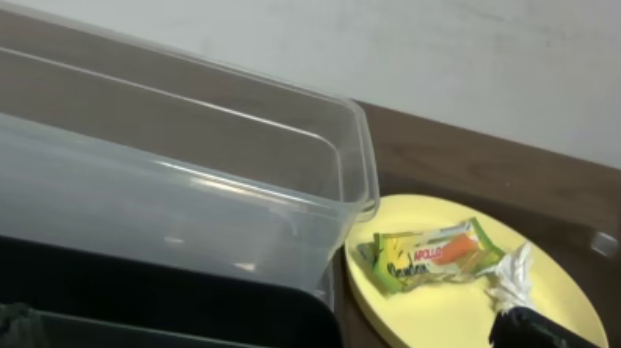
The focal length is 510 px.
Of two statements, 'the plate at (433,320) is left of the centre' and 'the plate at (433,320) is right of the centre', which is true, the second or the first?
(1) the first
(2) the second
(2) the second
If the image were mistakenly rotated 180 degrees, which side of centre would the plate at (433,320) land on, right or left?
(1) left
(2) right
(1) left
